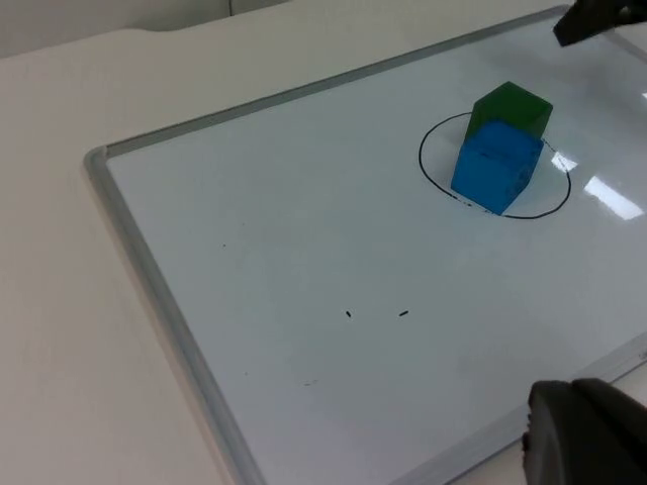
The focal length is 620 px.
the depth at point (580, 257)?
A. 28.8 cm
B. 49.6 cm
B
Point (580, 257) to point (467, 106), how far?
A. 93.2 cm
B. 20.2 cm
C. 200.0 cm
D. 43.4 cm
B
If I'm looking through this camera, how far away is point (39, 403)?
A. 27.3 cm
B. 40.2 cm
B
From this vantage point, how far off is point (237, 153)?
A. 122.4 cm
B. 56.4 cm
B
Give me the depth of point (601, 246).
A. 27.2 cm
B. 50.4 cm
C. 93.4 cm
B
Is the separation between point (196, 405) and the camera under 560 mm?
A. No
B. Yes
B
